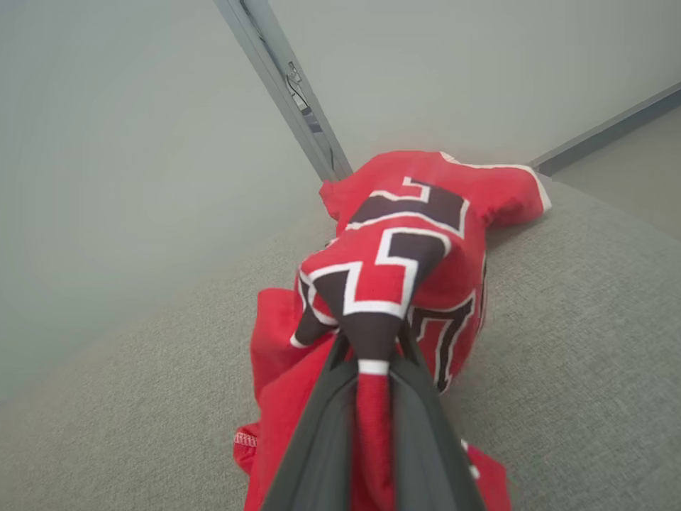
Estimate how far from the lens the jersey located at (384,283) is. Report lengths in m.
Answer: 0.084 m from the camera.
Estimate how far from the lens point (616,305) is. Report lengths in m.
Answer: 0.200 m from the camera.
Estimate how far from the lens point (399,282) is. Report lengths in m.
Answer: 0.085 m from the camera.
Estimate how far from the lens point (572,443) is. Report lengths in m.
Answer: 0.159 m from the camera.
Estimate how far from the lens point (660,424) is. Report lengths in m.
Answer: 0.147 m from the camera.
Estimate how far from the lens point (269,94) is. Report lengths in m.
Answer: 0.675 m from the camera.
